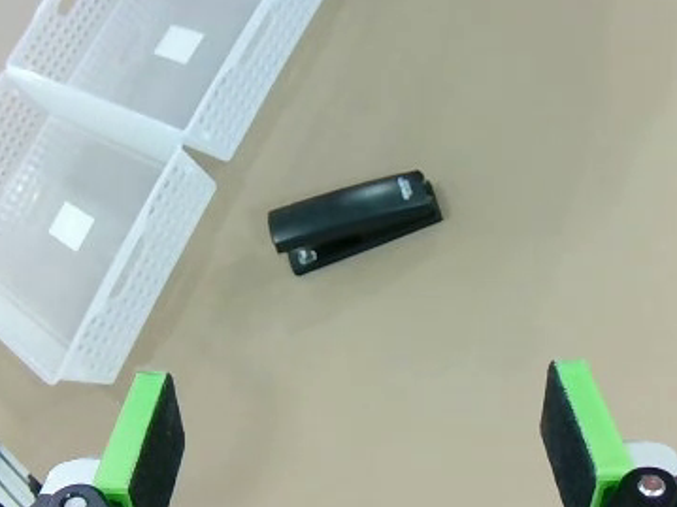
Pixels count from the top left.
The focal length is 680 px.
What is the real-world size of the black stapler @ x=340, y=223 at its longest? Somewhere around 11.3 cm.
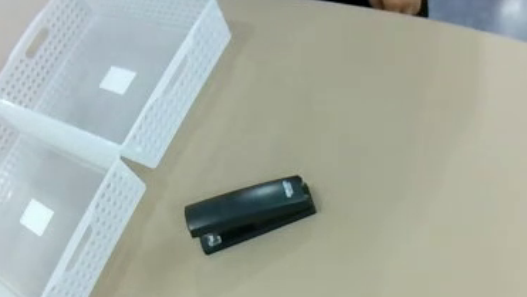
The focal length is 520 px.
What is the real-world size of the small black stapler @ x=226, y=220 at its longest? Somewhere around 11.2 cm.
